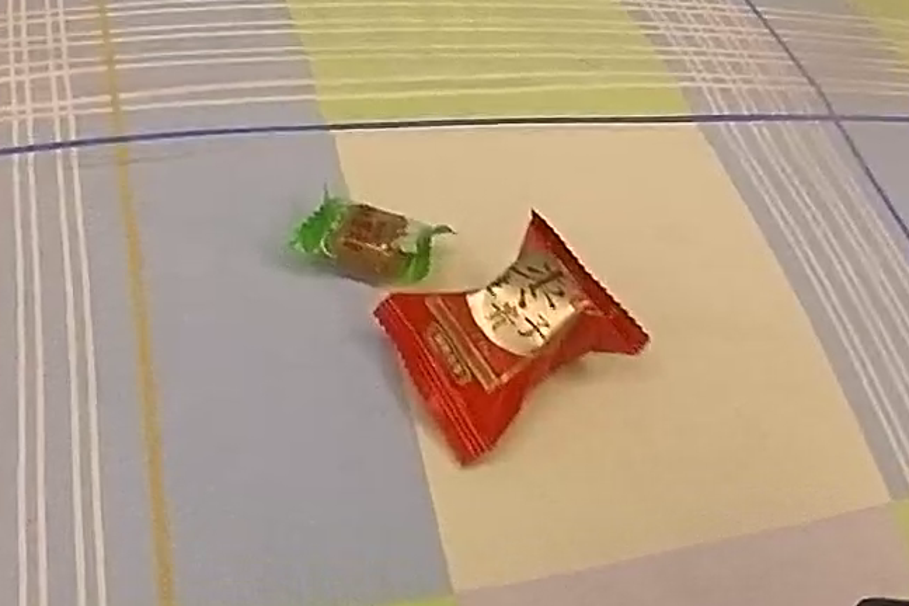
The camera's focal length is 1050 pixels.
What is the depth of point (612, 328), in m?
0.29
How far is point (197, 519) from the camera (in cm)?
26.5
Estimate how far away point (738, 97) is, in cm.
39.0
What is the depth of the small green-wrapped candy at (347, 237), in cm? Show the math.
Physical size ≈ 4.2 cm
Opposite edges: (298, 223), (433, 262)
Size in the image = √((433 − 298)² + (262 − 223)²) = 141 px
Distance = focal length × physical size ÷ size in the image = 1050 × 4.2 ÷ 141 = 31.3 cm
